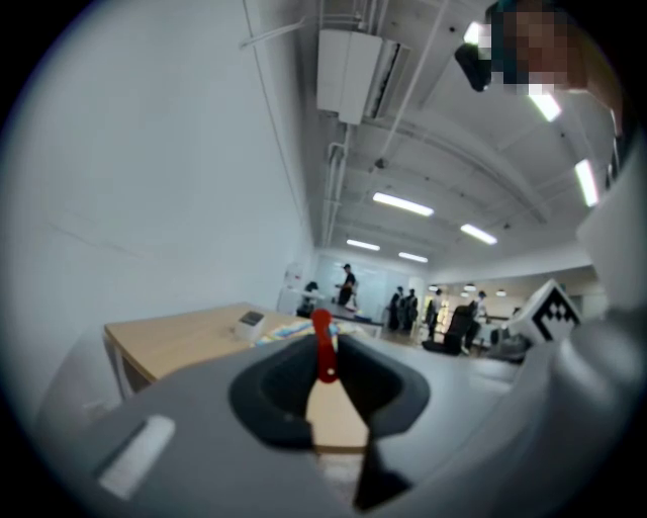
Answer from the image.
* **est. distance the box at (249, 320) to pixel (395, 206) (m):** 4.35
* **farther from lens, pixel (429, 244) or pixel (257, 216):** pixel (429, 244)
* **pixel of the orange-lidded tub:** No orange-lidded tub visible.
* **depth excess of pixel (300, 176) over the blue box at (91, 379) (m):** Can't see any blue box.
